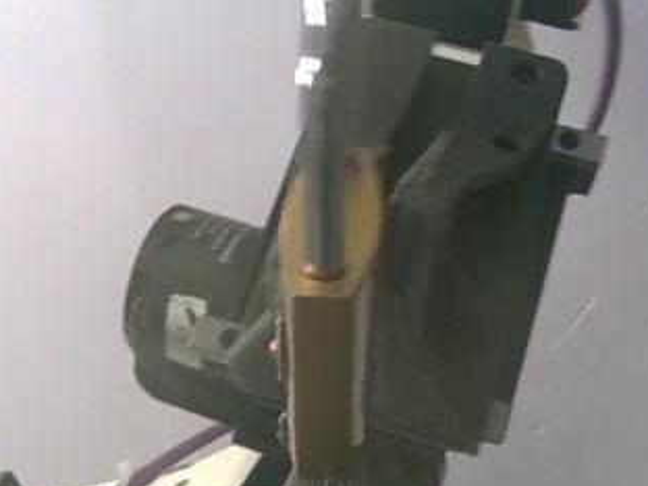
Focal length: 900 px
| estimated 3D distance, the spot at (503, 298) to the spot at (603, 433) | 573 mm |
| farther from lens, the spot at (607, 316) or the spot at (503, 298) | the spot at (607, 316) |
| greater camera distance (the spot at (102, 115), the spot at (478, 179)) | the spot at (102, 115) |
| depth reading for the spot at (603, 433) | 732 mm |
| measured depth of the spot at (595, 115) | 693 mm |
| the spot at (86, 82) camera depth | 775 mm |
